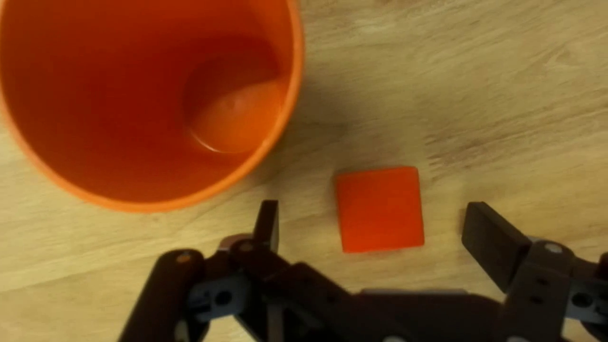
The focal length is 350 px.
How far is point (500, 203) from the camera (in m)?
0.16
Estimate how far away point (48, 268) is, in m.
0.18
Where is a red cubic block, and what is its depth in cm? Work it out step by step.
Position in the image: (380, 210)
Edge pixels: (337, 213), (421, 205)
Size in the image = sqrt((421 - 337)^2 + (213 - 205)^2) = 84 px
True size: about 3.4 cm
Depth = focal length * true size / size in the image = 350 * 3.4 / 84 = 14.2 cm
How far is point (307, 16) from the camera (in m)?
0.16
